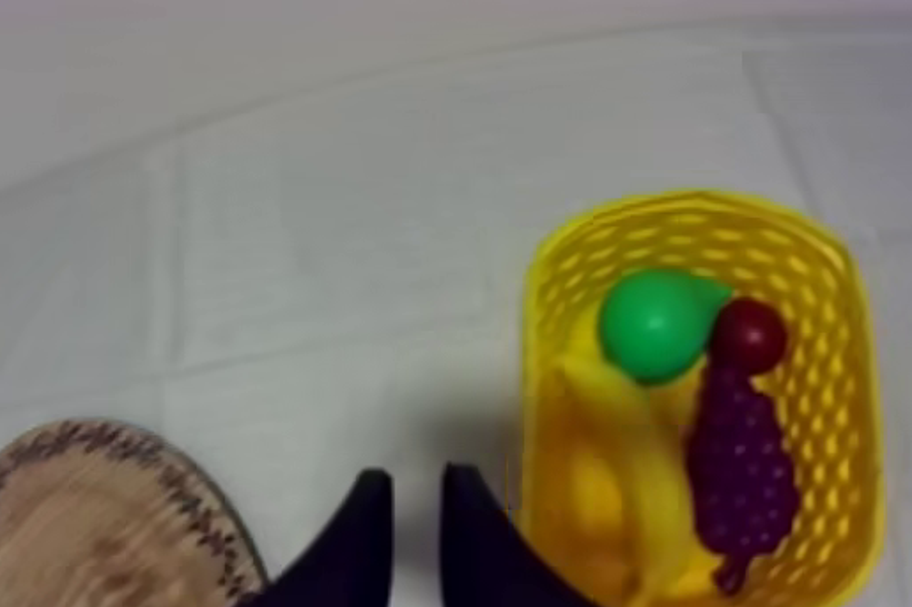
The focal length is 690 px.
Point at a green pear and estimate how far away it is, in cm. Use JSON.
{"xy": [656, 322], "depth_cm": 36.6}
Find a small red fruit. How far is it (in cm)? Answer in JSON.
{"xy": [748, 333], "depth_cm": 36.5}
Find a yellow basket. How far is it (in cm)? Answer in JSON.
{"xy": [843, 354], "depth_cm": 32.7}
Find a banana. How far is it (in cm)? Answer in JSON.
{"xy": [659, 482], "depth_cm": 37.5}
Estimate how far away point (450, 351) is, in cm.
43.1
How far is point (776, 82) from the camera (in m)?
0.460
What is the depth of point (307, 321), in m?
0.451
